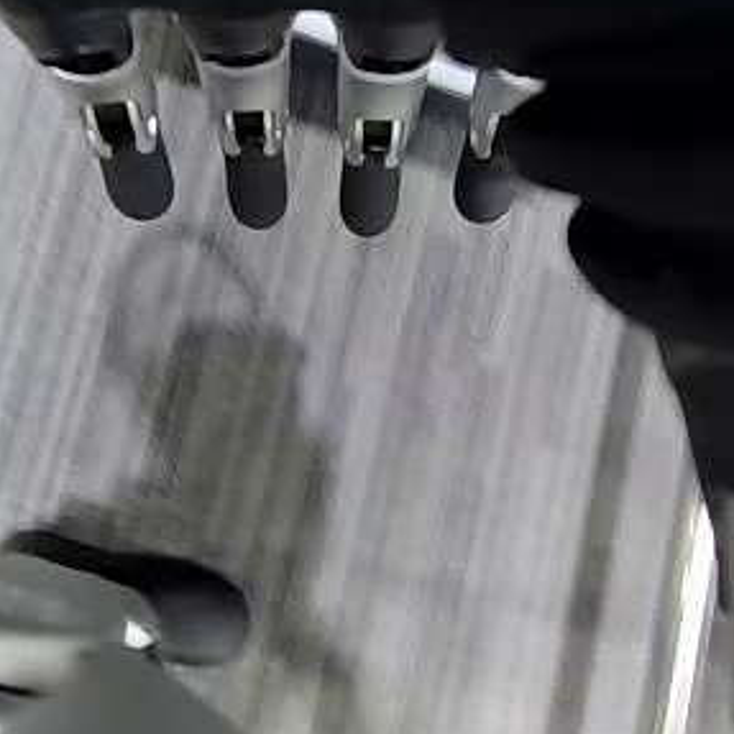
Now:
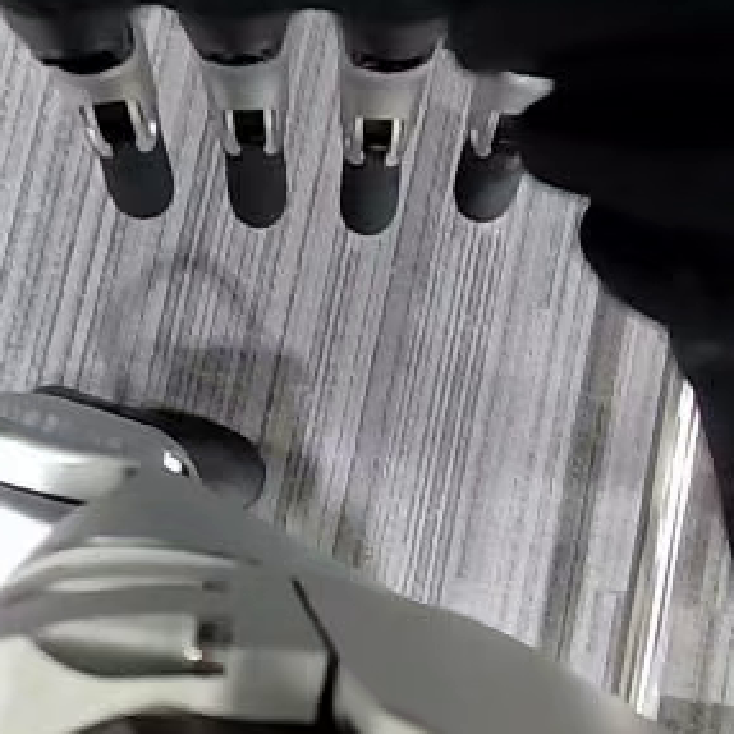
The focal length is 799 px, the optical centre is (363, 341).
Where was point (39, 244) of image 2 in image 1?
[19, 383]
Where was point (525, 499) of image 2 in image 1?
[523, 647]
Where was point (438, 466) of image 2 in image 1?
[432, 612]
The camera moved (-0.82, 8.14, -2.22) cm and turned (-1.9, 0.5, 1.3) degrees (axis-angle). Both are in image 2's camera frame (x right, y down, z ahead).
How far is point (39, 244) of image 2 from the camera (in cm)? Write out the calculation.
Match in image 1: (19, 383)
Lens distortion: small
Corrected for the turn = (19, 383) rotated by (1.9, -0.5, -1.3) degrees = (12, 364)
Parallax in y = 364 − 244 = 120 px
Pixels from centre = 364 − 341 = 23 px
Depth = (focal length × move down − pixels from centre × move ahead) / parallax = (799 × 8.14 − 23 × (-2.22)) / 120 = (6503.86 − (-51.06)) / 120 = 6554.92 / 120 = 54.6 cm
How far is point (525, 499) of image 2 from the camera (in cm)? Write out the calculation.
Match in image 1: (523, 647)
Lens distortion: small
Corrected for the turn = (523, 647) rotated by (1.9, -0.5, -1.3) degrees = (520, 613)
Parallax in y = 613 − 499 = 114 px
Pixels from centre = 613 − 341 = 272 px
Depth = (focal length × move down − pixels from centre × move ahead) / parallax = (799 × 8.14 − 272 × (-2.22)) / 114 = (6503.86 − (-603.84)) / 114 = 7107.7 / 114 = 62.3 cm
